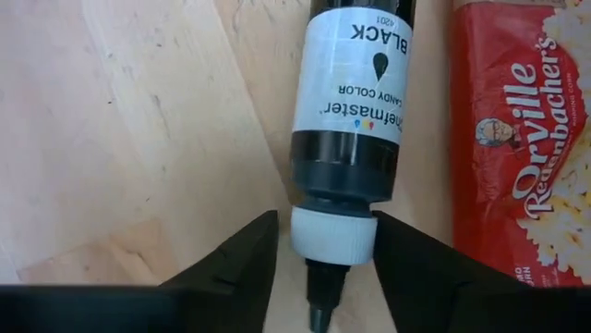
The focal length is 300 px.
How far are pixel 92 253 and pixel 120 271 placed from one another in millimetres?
10

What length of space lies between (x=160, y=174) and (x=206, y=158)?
0.63 inches

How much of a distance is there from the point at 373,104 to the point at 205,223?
68 millimetres

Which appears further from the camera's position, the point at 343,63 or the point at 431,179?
the point at 431,179

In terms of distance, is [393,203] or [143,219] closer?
[143,219]

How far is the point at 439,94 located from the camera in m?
0.13

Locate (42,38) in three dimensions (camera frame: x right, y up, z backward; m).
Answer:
(-0.080, 0.041, -0.093)

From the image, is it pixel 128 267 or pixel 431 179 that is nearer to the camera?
pixel 128 267

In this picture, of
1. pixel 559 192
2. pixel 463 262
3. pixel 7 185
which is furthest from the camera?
pixel 559 192

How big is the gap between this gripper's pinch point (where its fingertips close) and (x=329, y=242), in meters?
0.02

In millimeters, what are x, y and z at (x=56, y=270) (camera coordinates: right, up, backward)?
(-76, -32, -93)

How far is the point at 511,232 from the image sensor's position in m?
0.11

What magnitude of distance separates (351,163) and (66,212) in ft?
0.30

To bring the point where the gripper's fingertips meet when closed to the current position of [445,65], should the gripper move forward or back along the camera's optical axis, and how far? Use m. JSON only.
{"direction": "forward", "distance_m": 0.019}

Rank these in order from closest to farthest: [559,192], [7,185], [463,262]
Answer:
[463,262] < [7,185] < [559,192]

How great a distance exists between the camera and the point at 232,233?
0.11 meters

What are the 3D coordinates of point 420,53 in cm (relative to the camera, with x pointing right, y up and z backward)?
(5.2, 4.9, -12.6)

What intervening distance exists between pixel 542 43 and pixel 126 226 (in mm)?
167

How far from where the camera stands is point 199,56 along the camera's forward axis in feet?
0.34

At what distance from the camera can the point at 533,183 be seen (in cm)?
11.5

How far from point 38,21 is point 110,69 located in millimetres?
24

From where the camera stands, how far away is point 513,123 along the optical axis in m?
0.11

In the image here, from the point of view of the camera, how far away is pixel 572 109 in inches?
4.62

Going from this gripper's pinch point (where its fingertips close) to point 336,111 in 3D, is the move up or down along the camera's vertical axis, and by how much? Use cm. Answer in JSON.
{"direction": "up", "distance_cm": 3.6}

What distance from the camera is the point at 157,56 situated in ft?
0.33

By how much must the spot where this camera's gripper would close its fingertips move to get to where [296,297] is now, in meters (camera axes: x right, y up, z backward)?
(-0.011, -0.028, -0.001)

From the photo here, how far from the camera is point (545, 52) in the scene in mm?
115
